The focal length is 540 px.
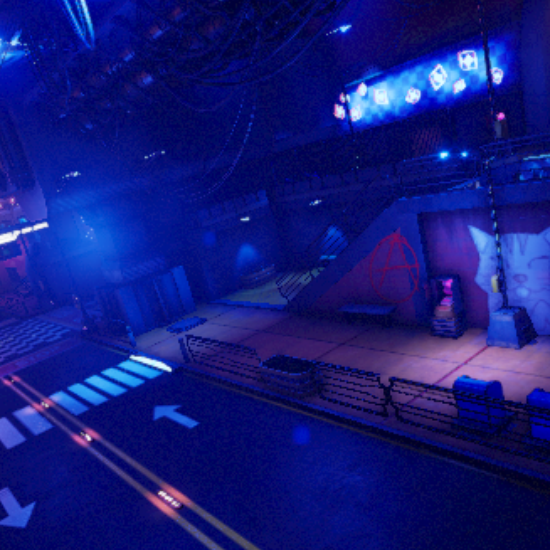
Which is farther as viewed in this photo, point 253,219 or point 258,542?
point 253,219

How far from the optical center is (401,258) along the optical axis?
19683 mm

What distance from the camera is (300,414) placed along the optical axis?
624 inches

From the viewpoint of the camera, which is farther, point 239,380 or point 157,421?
point 239,380

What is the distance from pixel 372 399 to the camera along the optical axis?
1530 centimetres

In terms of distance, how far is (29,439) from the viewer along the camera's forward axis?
18871mm

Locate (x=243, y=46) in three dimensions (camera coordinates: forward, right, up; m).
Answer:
(16.42, -1.00, 6.60)

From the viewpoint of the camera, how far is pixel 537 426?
1138 centimetres

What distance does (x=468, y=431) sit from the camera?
494 inches

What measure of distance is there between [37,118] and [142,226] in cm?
735

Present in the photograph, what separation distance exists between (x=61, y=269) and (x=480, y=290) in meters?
36.5

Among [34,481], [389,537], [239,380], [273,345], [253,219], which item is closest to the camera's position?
[389,537]

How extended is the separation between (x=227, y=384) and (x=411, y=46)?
2313 cm

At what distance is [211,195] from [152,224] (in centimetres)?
380

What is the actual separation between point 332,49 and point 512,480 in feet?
103

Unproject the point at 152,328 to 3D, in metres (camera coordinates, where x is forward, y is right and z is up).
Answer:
(28.97, -6.79, -3.05)

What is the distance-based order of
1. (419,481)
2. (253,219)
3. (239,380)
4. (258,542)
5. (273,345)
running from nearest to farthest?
(258,542), (419,481), (239,380), (273,345), (253,219)

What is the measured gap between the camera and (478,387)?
12.3 metres

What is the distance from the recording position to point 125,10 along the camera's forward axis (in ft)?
52.5

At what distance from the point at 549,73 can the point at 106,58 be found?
771 inches

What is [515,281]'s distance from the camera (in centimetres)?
1693

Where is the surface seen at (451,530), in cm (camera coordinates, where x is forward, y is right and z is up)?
(992, 331, -486)

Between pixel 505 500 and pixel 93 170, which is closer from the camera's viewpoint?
pixel 505 500
